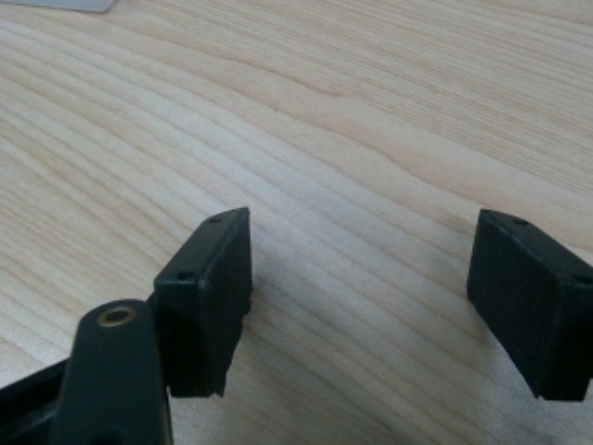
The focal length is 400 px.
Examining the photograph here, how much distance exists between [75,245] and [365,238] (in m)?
0.08

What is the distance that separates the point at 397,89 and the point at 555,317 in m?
0.10

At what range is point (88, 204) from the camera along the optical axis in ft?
0.41

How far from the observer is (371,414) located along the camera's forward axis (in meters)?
0.09

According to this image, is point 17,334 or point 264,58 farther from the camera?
point 264,58

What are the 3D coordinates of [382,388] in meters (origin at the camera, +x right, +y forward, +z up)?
(0.020, 0.094, -0.039)

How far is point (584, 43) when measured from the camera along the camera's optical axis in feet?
0.49

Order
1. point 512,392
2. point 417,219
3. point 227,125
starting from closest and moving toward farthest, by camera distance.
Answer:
point 512,392
point 417,219
point 227,125

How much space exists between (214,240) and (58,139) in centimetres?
9.3

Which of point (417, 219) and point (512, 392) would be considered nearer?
point (512, 392)

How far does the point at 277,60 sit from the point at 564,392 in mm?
136

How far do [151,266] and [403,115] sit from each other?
93 mm

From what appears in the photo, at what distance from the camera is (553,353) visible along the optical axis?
0.07 m

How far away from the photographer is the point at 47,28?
0.17 m

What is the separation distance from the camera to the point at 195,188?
12.6 centimetres

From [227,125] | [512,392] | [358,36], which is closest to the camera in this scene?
[512,392]

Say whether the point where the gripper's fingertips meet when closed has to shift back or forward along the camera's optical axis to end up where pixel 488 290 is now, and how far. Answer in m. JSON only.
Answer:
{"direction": "back", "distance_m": 0.029}

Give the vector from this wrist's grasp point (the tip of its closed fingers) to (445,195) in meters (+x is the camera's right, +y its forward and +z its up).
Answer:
(0.029, 0.008, 0.015)

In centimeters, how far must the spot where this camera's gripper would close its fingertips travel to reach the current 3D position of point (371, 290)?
1.3

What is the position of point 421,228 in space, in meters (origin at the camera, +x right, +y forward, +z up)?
(0.036, 0.114, -0.002)

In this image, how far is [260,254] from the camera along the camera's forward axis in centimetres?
11.3

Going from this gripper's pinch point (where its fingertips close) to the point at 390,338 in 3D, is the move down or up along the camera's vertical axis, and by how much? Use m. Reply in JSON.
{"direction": "down", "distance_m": 0.023}

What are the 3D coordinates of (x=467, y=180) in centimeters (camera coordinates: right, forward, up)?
(5.3, 12.1, 1.3)

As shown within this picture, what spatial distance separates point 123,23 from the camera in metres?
0.17

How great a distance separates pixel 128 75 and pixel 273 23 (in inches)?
2.37

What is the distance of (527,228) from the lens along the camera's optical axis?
0.08 meters

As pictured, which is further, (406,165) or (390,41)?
(390,41)
